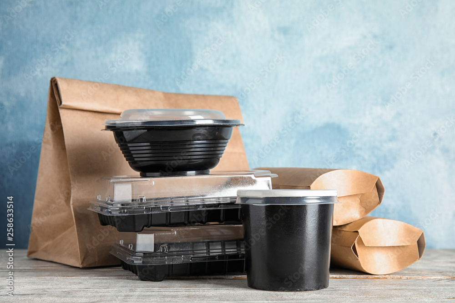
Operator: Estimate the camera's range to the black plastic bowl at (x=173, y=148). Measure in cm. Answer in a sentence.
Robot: The black plastic bowl at (x=173, y=148) sits 66.8 centimeters from the camera.
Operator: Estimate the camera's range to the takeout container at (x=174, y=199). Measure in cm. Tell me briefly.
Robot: The takeout container at (x=174, y=199) sits 66.4 centimeters from the camera.
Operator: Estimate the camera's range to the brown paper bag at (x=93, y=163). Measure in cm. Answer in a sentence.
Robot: The brown paper bag at (x=93, y=163) sits 75.2 centimeters from the camera.
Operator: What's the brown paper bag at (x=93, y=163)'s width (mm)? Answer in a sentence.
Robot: The span of the brown paper bag at (x=93, y=163) from edge to edge is 251 millimeters.
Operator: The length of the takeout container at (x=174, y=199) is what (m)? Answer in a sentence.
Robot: End to end, the takeout container at (x=174, y=199) spans about 0.194 meters.
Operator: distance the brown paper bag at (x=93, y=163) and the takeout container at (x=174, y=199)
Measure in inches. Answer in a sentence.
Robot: The brown paper bag at (x=93, y=163) and the takeout container at (x=174, y=199) sit about 5.5 inches from each other.
